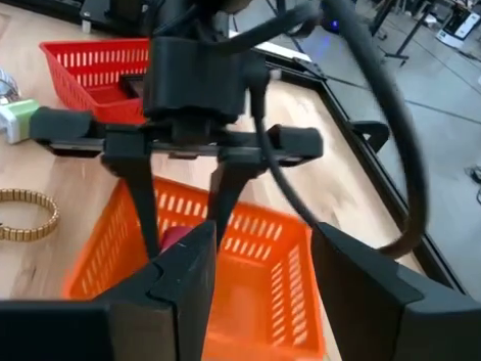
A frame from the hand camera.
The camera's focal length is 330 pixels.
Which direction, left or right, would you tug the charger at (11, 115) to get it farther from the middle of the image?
left
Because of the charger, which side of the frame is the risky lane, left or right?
left
